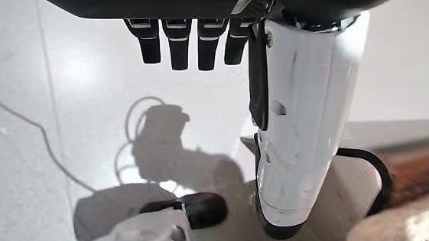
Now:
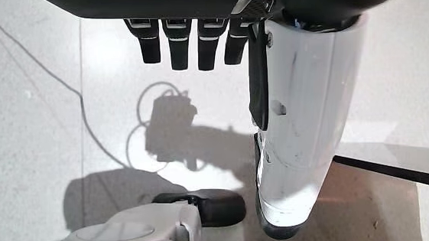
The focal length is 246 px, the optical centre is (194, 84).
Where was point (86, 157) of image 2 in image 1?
[71, 182]
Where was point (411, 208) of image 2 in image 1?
[372, 176]
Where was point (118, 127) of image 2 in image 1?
[99, 149]
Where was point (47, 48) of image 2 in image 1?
[16, 83]
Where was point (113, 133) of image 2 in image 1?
[94, 155]
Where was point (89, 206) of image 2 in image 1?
[81, 229]
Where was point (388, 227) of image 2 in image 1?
[355, 197]
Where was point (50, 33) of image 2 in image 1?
[18, 68]
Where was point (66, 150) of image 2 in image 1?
[50, 179]
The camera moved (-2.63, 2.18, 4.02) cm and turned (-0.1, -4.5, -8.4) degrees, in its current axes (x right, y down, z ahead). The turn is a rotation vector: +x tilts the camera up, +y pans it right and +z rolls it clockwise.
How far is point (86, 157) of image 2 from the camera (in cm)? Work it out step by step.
In image 1: (71, 182)
Lens distortion: small
With the camera's turn undone = (71, 182) rotated by (0.1, 4.5, 8.4) degrees = (82, 161)
Disparity in x = 82 − 86 = -4 px, too small to triangulate
Depth by eye ≈ 49.8 cm
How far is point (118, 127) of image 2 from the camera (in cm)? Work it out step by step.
In image 1: (99, 149)
Lens distortion: small
With the camera's turn undone = (99, 149) rotated by (0.1, 4.5, 8.4) degrees = (112, 134)
Disparity in y = 134 − 127 = 7 px, too small to triangulate
Depth by eye ≈ 52.1 cm
